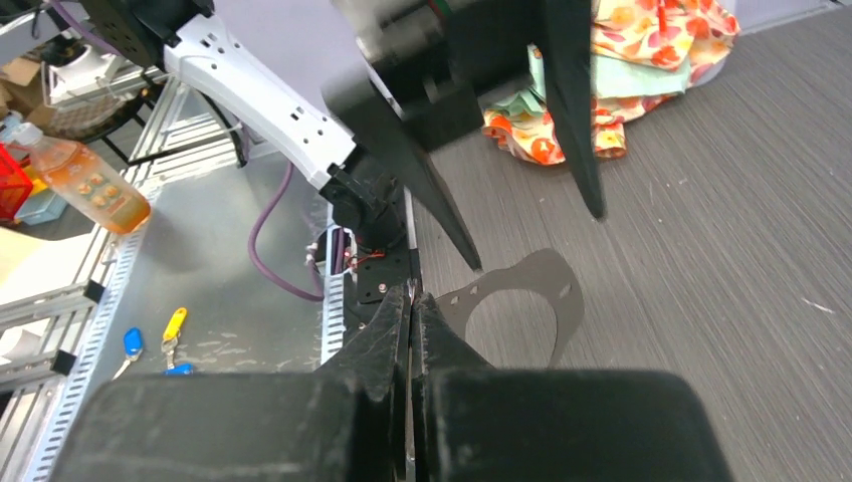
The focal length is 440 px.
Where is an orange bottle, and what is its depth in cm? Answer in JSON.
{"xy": [80, 178], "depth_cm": 64.0}
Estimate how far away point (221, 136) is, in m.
0.85
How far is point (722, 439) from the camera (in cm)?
36.2
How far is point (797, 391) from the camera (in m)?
0.37
